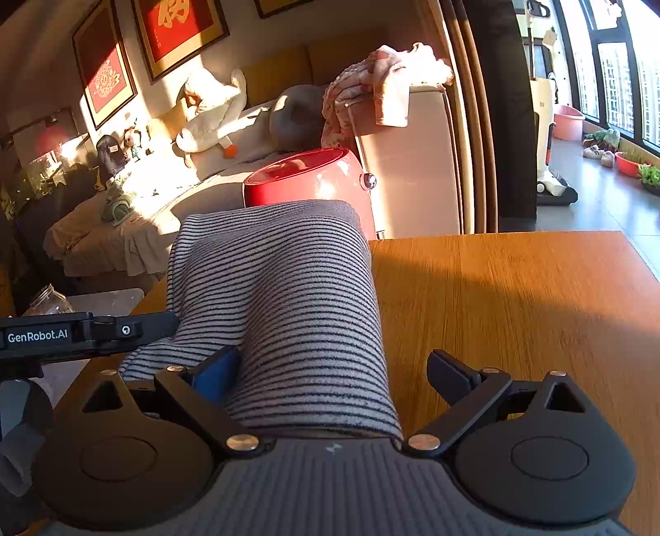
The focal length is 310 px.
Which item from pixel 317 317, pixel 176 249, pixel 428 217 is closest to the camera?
pixel 317 317

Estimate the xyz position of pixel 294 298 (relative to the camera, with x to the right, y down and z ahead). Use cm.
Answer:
(-1.8, 0.8, 14.0)

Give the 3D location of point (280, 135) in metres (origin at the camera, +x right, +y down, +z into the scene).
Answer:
(-0.232, -0.640, 1.236)

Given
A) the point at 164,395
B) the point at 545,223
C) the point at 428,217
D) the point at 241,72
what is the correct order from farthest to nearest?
the point at 241,72 → the point at 545,223 → the point at 428,217 → the point at 164,395

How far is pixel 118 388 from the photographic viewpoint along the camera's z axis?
0.067 meters

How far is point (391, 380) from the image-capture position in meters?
0.166

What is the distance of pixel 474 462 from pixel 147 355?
15.4cm

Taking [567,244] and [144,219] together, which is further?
[144,219]

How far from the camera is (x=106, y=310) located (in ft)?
2.058

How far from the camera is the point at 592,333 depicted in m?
0.141

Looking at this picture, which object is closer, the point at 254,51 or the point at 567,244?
the point at 567,244

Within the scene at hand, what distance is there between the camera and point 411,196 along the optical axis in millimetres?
728

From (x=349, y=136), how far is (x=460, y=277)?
0.628 meters

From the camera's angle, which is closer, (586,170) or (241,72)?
(241,72)

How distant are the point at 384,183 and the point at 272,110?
0.806 m

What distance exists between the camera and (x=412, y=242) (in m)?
0.279

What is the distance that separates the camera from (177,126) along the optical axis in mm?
1576

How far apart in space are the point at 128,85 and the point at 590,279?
2632 millimetres

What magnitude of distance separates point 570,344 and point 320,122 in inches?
49.52

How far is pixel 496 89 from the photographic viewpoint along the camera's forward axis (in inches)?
35.40

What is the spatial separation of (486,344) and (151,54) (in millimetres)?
2390

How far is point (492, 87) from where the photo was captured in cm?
90.0

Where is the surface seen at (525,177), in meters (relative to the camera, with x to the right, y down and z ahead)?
(0.823, -0.440, 1.077)
